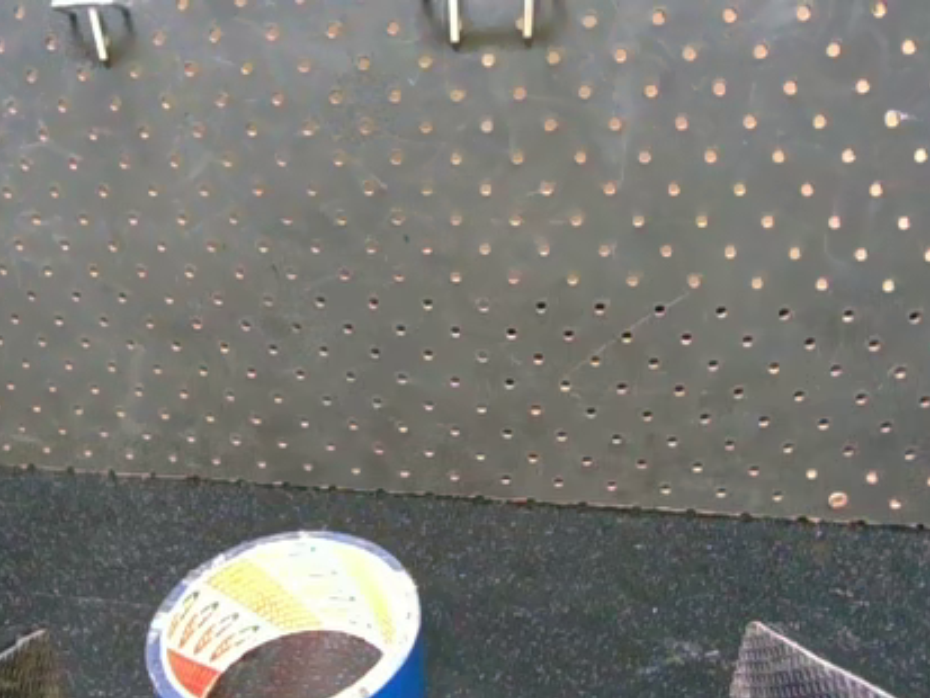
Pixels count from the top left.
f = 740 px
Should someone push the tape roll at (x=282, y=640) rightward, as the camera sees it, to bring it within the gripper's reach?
yes
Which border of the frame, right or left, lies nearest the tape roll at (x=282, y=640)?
left
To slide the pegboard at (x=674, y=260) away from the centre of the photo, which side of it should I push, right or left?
left
